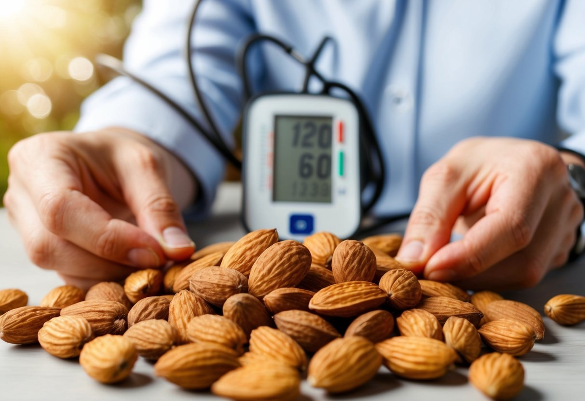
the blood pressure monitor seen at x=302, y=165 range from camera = 647 millimetres
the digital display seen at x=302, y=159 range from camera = 648 millimetres
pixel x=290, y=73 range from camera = 778 millimetres
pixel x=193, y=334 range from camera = 433 millimetres
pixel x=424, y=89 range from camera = 722 millimetres
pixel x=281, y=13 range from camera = 748 millimetres
